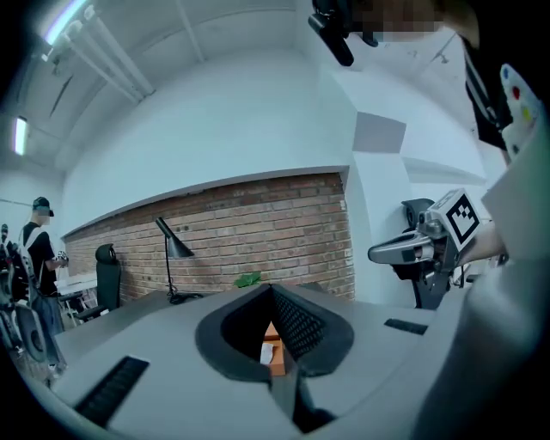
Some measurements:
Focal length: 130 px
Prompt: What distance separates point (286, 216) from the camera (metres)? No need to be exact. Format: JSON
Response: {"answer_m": 0.80}

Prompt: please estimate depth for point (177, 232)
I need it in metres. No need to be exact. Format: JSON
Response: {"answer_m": 0.80}

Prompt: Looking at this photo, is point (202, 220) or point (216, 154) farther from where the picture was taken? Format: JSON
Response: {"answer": "point (202, 220)"}

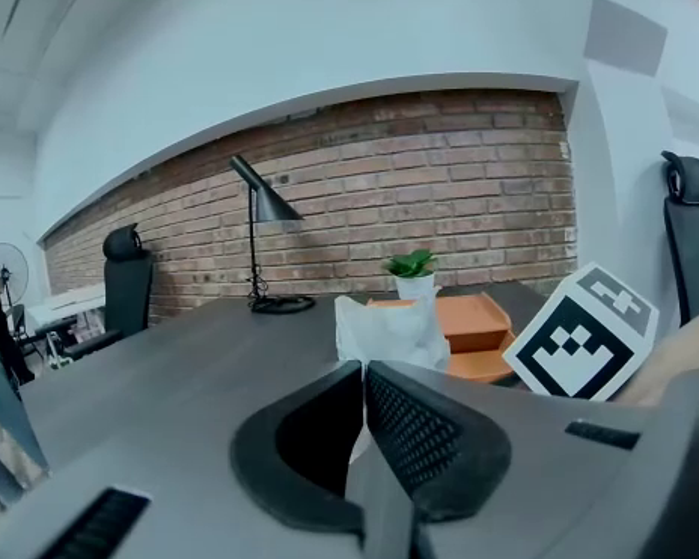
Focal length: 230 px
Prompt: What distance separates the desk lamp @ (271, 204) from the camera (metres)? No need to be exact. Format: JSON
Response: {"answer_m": 0.67}

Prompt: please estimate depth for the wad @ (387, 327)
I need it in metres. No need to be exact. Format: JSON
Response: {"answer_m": 0.13}

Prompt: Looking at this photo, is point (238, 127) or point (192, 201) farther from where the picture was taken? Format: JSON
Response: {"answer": "point (192, 201)"}

